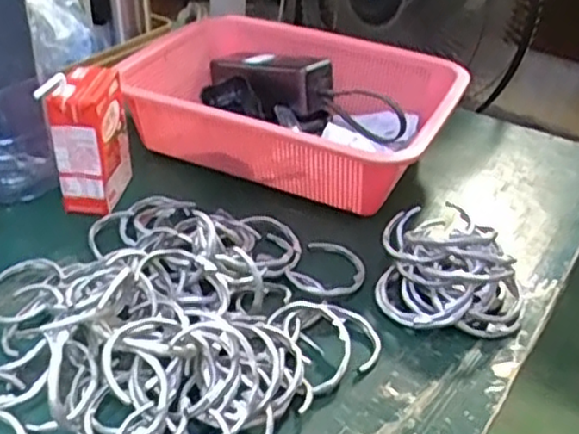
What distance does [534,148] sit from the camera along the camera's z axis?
26.38 inches

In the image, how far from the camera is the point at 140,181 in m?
0.629

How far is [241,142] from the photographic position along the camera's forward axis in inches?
22.21

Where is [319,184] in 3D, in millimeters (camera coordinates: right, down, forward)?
(24, -27, 560)

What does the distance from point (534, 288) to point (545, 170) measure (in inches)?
6.71

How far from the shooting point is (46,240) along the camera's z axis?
0.534 meters

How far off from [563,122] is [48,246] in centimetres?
189.1

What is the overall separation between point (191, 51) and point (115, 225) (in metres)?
0.242

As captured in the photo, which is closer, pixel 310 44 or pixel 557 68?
pixel 310 44

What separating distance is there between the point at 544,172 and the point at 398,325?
264mm

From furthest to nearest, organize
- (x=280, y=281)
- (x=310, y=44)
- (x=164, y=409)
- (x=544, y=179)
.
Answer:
(x=310, y=44), (x=544, y=179), (x=280, y=281), (x=164, y=409)

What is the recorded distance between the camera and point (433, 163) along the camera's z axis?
2.124 feet

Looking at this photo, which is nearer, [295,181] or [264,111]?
[295,181]

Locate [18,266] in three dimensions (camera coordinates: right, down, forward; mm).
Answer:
(-202, 37, 495)

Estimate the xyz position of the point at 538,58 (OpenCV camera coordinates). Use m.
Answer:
(0.661, -0.420, 1.812)

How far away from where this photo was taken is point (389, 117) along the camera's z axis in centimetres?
64.4

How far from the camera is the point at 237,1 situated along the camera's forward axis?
0.721m

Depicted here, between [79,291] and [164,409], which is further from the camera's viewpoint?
[79,291]

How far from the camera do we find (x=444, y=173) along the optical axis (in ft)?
2.093

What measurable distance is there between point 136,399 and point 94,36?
1.580 ft

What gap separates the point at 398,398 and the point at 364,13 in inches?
21.77

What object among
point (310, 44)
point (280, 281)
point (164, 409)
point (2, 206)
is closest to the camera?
point (164, 409)

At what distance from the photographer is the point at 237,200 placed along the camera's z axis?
606mm
